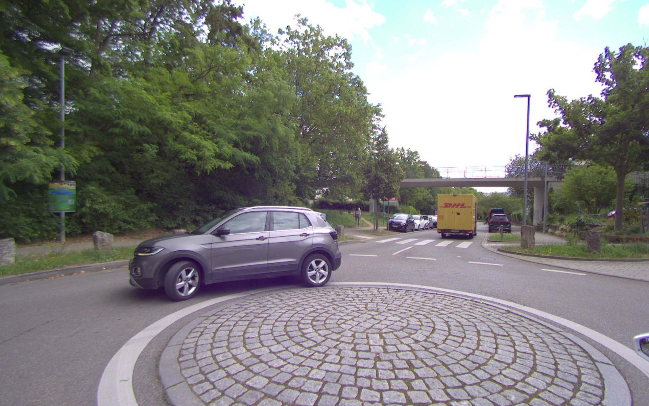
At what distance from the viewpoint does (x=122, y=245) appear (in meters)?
9.83

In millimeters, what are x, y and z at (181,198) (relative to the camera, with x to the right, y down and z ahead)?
(-6620, -296, 15117)

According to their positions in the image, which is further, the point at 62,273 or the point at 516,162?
the point at 516,162

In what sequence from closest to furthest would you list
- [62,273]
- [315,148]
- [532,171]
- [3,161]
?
[62,273], [3,161], [315,148], [532,171]

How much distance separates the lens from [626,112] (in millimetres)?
12579

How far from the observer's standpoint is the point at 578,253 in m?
11.0

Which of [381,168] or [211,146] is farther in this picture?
[381,168]

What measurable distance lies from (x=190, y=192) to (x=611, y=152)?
776 inches

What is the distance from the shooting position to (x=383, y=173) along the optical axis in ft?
73.3

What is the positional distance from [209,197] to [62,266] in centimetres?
978

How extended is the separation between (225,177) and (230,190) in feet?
14.8

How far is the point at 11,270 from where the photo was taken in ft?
23.0

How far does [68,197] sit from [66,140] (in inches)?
77.2

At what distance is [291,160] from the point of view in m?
20.4

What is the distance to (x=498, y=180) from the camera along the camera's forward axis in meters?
36.4

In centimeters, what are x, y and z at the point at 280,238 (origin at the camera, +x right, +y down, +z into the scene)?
(-92, 62, 647)

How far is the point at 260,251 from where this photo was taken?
634cm

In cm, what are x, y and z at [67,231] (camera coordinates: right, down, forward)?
(-911, 89, 1167)

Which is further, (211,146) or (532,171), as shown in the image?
(532,171)

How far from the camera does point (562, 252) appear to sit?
11.3 m

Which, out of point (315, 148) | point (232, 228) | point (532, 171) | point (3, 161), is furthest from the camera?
point (532, 171)

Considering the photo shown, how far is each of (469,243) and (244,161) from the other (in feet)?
37.1

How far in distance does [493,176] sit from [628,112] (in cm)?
2371
